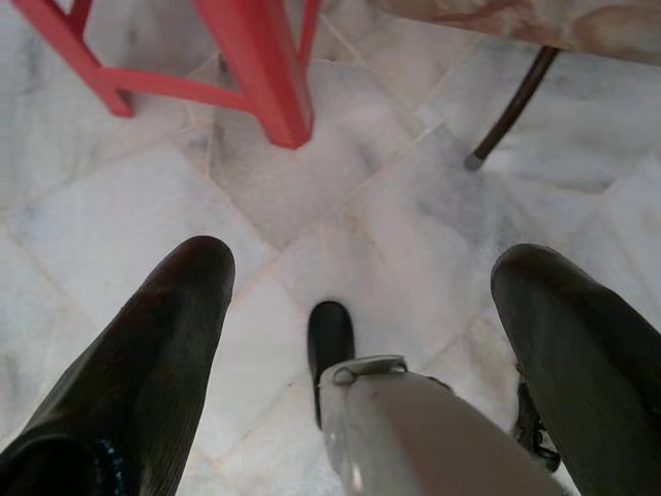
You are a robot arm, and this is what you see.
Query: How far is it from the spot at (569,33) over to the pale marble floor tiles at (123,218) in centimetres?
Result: About 63.5 centimeters apart.
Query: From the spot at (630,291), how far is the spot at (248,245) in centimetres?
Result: That's roughly 59.9 centimeters.
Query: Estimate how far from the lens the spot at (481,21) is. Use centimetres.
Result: Roughly 39.5 centimeters from the viewpoint.
